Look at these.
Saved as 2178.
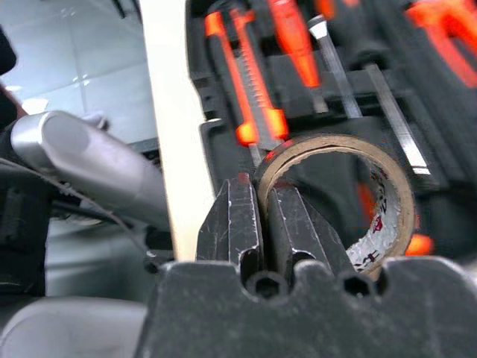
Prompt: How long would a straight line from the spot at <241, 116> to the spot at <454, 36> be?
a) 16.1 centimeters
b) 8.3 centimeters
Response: a) 16.1 centimeters

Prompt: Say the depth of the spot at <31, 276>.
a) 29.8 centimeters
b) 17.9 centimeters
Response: a) 29.8 centimeters

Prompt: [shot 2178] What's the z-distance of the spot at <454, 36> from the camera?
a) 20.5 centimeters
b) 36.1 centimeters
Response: a) 20.5 centimeters

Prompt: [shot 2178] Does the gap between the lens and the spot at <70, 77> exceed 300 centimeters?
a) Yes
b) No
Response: b) No

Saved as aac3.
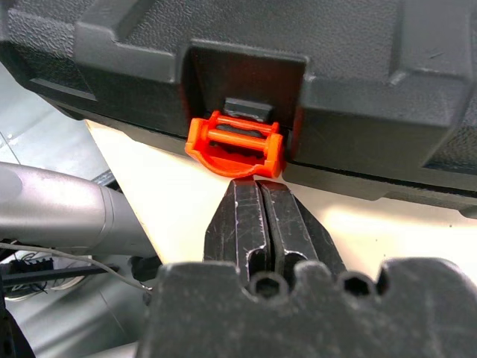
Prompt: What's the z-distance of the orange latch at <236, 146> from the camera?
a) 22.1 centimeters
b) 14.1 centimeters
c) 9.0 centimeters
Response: c) 9.0 centimeters

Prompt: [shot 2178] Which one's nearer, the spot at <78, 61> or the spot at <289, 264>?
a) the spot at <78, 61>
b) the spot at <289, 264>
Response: b) the spot at <289, 264>

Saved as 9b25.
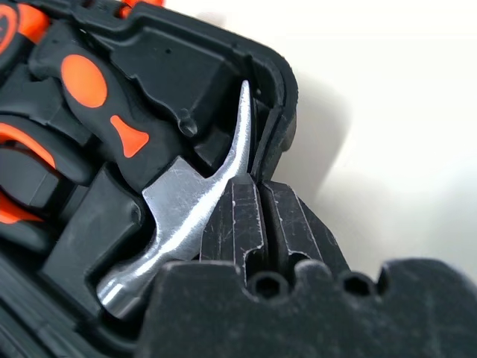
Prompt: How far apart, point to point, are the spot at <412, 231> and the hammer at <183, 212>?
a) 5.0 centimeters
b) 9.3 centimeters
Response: b) 9.3 centimeters

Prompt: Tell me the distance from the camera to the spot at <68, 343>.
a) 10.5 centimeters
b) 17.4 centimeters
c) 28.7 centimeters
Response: a) 10.5 centimeters

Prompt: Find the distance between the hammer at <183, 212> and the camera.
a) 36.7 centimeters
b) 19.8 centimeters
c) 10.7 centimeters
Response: c) 10.7 centimeters

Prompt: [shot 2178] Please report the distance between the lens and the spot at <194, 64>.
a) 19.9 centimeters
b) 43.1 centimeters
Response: a) 19.9 centimeters

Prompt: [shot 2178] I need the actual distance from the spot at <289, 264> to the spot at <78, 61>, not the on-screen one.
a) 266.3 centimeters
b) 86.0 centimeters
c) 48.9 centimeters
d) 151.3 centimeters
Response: d) 151.3 centimeters

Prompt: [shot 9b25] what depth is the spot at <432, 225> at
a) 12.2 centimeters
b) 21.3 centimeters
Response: a) 12.2 centimeters

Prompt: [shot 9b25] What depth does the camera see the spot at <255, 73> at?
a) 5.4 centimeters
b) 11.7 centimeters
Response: b) 11.7 centimeters

